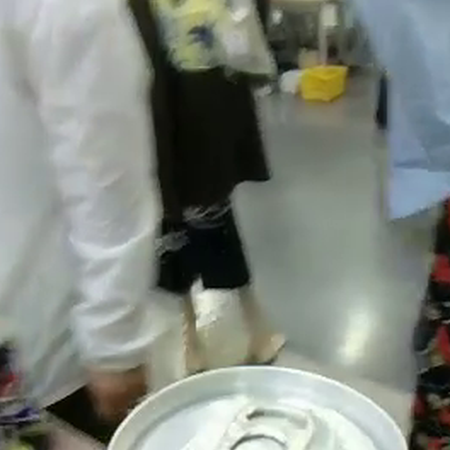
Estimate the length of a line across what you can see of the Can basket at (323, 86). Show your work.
True span ≈ 33.0 cm
Edge pixels: (300, 84), (345, 84)
Apparent span = 345 - 300 = 45 px
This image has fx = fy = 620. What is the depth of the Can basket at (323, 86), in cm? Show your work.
Depth = focal length * true span / apparent span = 620 * 33.0 / 45 = 454.7 cm
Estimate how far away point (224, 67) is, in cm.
135.4
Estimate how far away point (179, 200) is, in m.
1.542
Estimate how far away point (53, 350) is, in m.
0.751
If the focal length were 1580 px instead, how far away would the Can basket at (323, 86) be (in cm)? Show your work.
Depth = focal length * true span / apparent span = 1580 * 33.0 / 45 = 1158.7 cm
